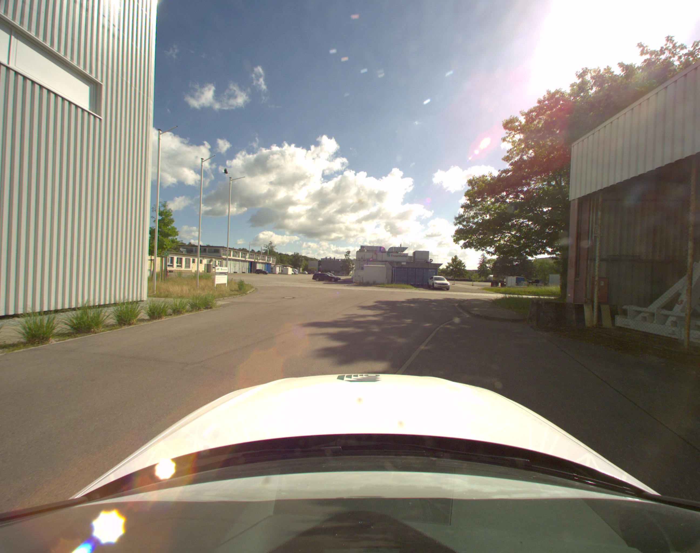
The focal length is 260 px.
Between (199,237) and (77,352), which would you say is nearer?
(77,352)

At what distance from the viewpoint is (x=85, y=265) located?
7489 mm

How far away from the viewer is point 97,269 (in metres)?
7.82

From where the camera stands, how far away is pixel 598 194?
763 centimetres

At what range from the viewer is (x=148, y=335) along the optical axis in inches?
219

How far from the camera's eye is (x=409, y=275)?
36.8 meters

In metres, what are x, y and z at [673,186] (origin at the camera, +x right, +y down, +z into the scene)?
(9.68, -2.64, 7.97)

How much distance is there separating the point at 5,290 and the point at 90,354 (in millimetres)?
4039

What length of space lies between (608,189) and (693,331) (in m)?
4.56

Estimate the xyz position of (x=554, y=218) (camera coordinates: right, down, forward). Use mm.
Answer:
(10063, -2807, 13223)

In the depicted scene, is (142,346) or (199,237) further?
(199,237)

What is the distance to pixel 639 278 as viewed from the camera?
801 centimetres

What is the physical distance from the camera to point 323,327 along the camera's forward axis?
275 inches

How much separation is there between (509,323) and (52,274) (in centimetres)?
1289

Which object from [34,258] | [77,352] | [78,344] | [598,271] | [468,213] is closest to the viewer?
[77,352]

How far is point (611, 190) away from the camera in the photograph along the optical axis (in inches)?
319

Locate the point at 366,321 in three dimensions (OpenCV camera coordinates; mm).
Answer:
(360, 1415, 8132)

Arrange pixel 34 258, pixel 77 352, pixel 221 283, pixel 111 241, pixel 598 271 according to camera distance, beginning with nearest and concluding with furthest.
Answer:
pixel 77 352, pixel 34 258, pixel 598 271, pixel 111 241, pixel 221 283

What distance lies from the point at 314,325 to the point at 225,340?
2426mm

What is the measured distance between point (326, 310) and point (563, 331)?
7.34 metres

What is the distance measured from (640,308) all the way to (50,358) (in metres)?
12.6

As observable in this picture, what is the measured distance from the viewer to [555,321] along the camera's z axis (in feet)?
25.3

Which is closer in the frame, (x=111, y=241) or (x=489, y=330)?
(x=489, y=330)
